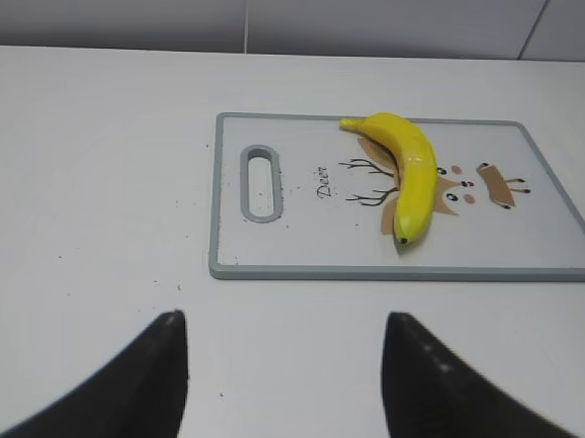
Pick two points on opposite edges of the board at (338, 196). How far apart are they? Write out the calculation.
Real size ~ 36.0 cm
Endpoints: (213, 196), (569, 198)
Apparent size = sqrt((569 - 213)**2 + (198 - 196)**2) = 356 px
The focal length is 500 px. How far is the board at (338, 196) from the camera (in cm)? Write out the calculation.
Distance from the camera = focal length * real size / apparent size = 500 * 36.0 / 356 = 50.6 cm
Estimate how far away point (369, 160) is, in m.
0.52
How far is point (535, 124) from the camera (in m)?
0.60
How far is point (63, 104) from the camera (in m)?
0.55
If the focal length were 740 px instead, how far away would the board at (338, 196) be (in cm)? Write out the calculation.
Distance from the camera = focal length * real size / apparent size = 740 * 36.0 / 356 = 74.8 cm
